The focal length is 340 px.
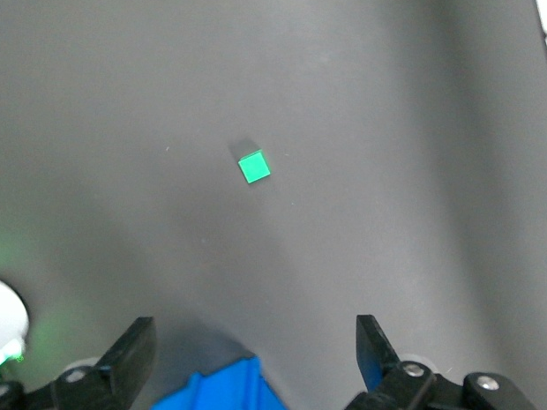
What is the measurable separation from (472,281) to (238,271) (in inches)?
16.09

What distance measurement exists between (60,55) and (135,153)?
0.167m

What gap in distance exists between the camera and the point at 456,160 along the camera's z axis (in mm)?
525

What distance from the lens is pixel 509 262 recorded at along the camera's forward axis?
575 millimetres

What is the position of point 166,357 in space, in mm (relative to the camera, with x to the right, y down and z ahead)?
(-204, 290, 646)

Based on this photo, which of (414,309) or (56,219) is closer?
(56,219)

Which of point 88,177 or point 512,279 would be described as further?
point 512,279

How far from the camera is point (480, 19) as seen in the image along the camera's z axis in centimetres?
46.7

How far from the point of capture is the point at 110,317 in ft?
2.040

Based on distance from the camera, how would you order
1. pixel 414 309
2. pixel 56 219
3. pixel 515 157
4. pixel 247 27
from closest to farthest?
pixel 247 27, pixel 515 157, pixel 56 219, pixel 414 309

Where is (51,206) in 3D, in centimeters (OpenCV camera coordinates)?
(-36.3, 0.3, 56.1)

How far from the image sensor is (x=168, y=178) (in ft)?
1.784

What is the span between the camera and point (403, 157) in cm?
52.5

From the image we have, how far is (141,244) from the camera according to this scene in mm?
578

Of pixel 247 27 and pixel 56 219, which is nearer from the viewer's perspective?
pixel 247 27

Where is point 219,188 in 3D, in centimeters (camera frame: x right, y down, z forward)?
(-8.6, -2.7, 54.7)

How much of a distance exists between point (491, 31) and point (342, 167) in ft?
0.907

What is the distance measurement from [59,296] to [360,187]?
56.0 cm

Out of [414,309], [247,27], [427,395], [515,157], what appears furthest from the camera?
[414,309]

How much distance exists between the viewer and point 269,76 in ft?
1.624

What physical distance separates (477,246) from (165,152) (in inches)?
21.06

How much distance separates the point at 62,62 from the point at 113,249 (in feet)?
0.974

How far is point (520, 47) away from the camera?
476mm
